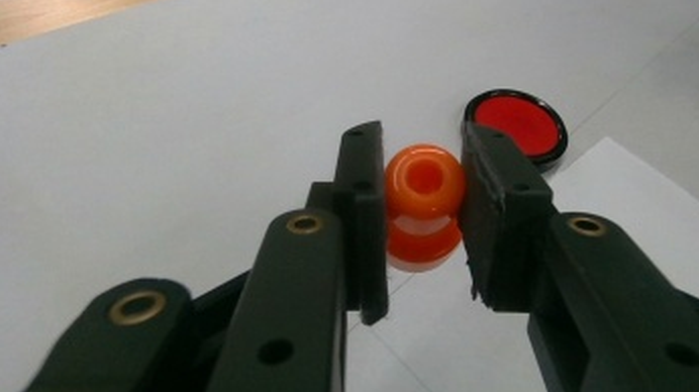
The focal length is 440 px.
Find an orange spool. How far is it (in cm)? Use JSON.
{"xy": [425, 182], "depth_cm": 10.9}
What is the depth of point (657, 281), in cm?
6.4
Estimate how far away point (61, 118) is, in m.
0.254
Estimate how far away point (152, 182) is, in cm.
23.5
